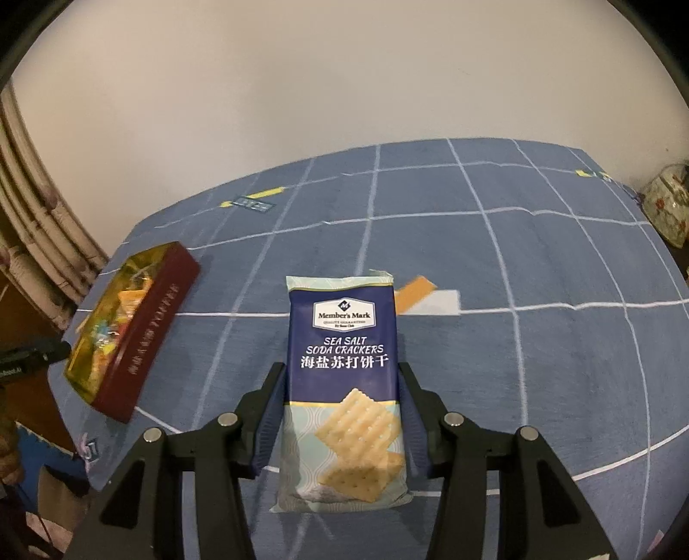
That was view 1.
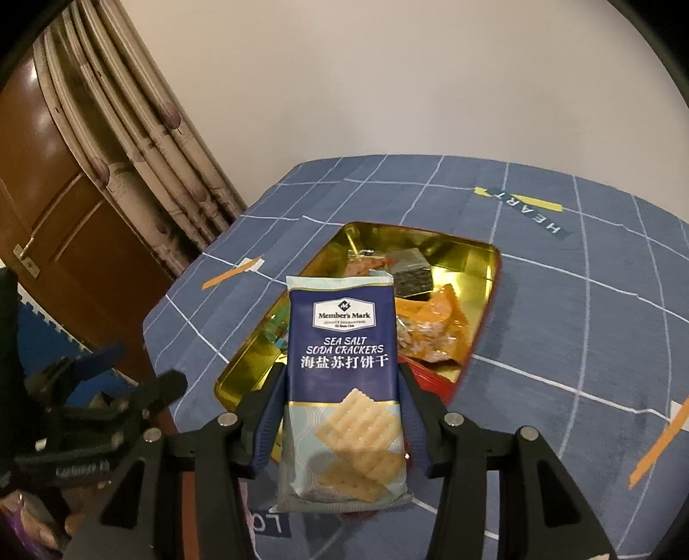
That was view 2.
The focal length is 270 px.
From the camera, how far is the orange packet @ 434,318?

19.6 centimetres

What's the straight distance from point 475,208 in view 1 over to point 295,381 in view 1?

25.5 centimetres

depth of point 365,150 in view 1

42.0 centimetres

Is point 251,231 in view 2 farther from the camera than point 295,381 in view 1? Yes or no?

yes

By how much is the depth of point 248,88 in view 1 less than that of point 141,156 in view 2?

30.4 centimetres

